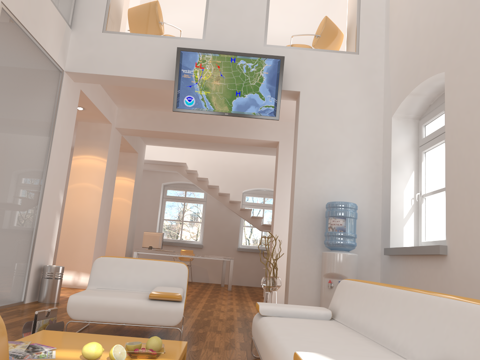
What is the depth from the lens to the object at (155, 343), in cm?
245.7
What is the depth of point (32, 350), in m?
2.295
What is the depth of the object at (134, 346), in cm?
242.0
